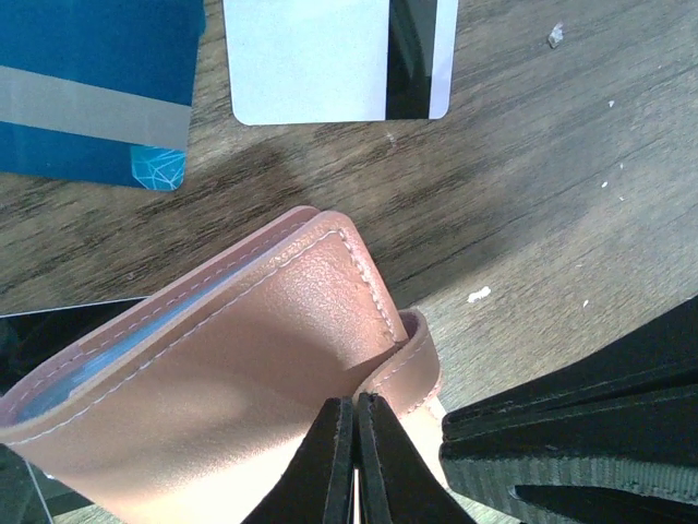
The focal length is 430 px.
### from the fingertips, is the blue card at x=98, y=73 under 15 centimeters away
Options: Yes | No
Yes

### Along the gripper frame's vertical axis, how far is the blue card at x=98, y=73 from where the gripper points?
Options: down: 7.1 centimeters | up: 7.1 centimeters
up: 7.1 centimeters

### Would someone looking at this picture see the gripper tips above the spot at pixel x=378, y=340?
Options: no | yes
no

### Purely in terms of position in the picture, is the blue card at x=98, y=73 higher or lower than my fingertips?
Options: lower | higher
higher

